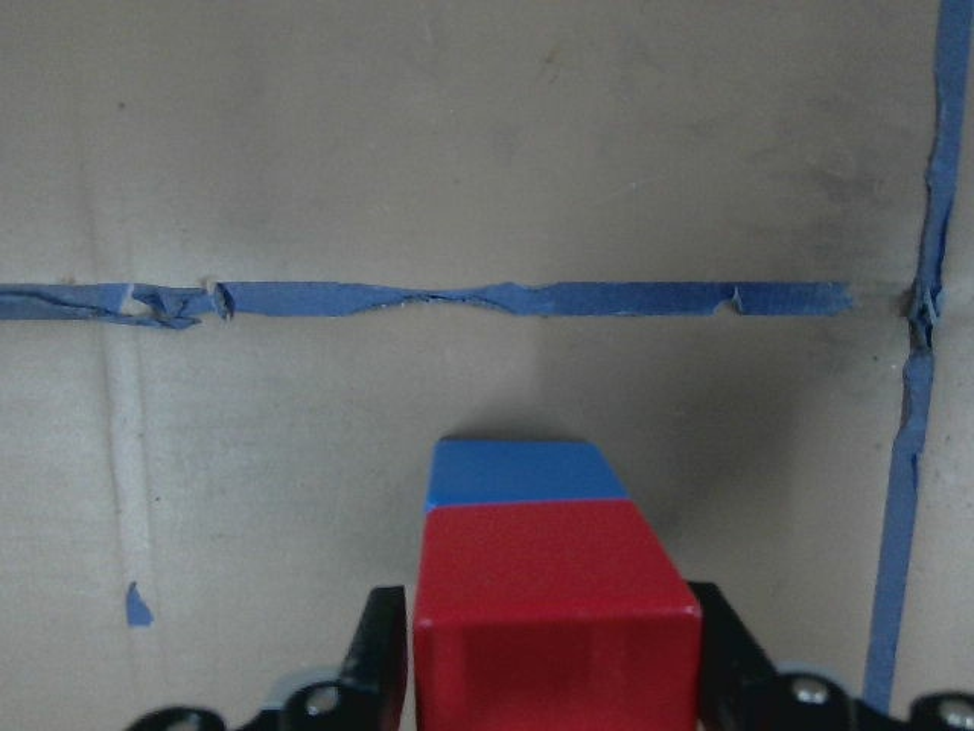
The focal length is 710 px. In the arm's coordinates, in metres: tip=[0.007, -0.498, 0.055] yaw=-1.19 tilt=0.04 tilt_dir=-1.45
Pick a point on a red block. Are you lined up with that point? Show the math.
Red block: at (556, 620)
Going straight down, the gripper lands at: (542, 620)
Error right in the picture ≈ -0.001 m
Error up in the picture ≈ 0.017 m
Picture right, in the arm's axes = (cos(yaw), sin(yaw)) = (cos(-1.19), sin(-1.19)) = (0.372, -0.928)
Picture up, in the arm's axes = (-sin(yaw), cos(yaw)) = (0.928, 0.372)
Move = error right × picture right + error up × picture up = -0.001 × (0.372, -0.928) + 0.017 × (0.928, 0.372) = (0.015, 0.007) m
Goal = tip + move = (0.007, -0.498) + (0.015, 0.007) = (0.022, -0.491) m
Distance to move = √(0.015² + 0.007²) = 0.017 m
Lined up (within 0.02 m)? 0.017 < 0.02, so yes
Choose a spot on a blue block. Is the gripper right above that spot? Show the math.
Blue block: at (475, 472)
Going straight down, the gripper lands at: (542, 620)
Error right in the picture ≈ -0.014 m
Error up in the picture ≈ 0.026 m
Picture right, in the arm's axes = (cos(yaw), sin(yaw)) = (cos(-1.19), sin(-1.19)) = (0.372, -0.928)
Picture up, in the arm's axes = (-sin(yaw), cos(yaw)) = (0.928, 0.372)
Move = error right × picture right + error up × picture up = -0.014 × (0.372, -0.928) + 0.026 × (0.928, 0.372) = (0.019, 0.023) m
Goal = tip + move = (0.007, -0.498) + (0.019, 0.023) = (0.026, -0.475) m
Distance to move = √(0.019² + 0.023²) = 0.030 m
Lined up (within 0.02 m)? 0.030 ≥ 0.02, so no
